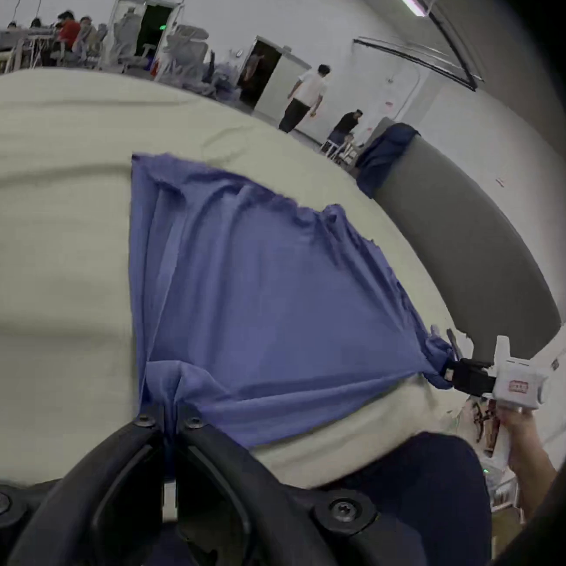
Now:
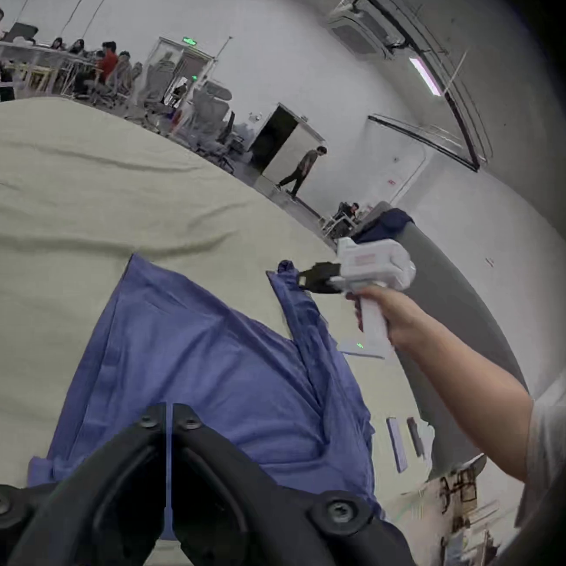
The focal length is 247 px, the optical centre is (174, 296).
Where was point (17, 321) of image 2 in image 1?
[43, 245]
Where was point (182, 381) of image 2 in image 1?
[241, 280]
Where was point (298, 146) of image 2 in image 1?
[286, 76]
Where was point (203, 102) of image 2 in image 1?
[179, 46]
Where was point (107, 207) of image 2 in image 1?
[114, 135]
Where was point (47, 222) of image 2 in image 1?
[55, 155]
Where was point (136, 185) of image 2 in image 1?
[137, 117]
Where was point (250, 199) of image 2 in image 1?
[253, 123]
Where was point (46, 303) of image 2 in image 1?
[73, 222]
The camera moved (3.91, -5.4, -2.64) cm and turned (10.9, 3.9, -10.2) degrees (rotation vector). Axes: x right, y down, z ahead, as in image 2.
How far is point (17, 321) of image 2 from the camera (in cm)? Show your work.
Same point in image 1: (43, 245)
Lens distortion: too large to triangulate
Depth ≈ 21.8 cm
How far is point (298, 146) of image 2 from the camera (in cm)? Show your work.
Same point in image 1: (286, 76)
Lens distortion: too large to triangulate
Depth ≈ 562.3 cm
